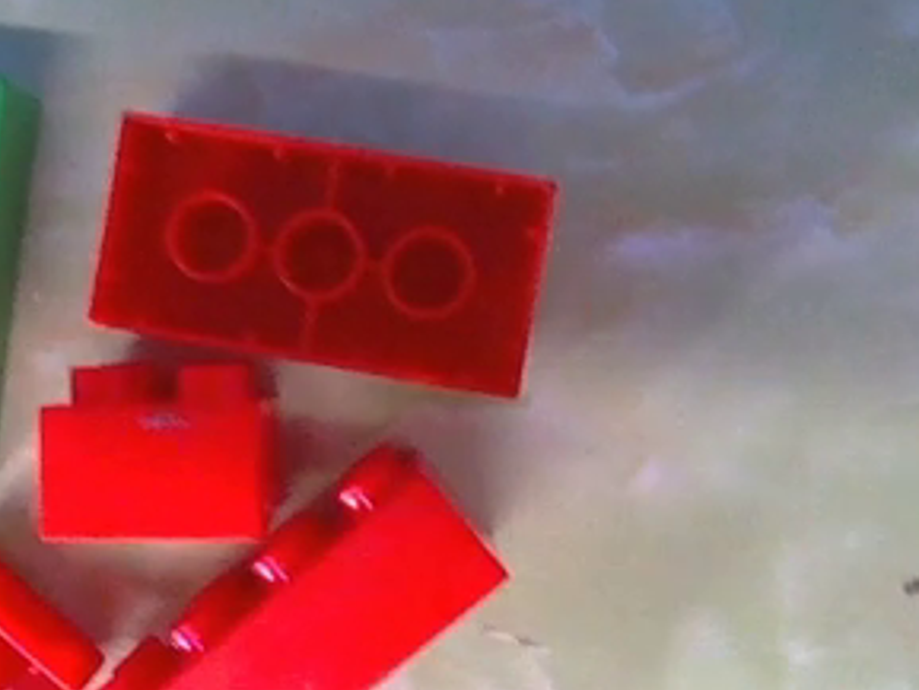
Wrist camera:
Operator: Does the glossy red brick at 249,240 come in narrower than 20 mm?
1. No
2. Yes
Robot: 1.
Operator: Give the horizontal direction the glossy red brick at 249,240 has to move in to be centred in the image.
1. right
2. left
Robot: 1.
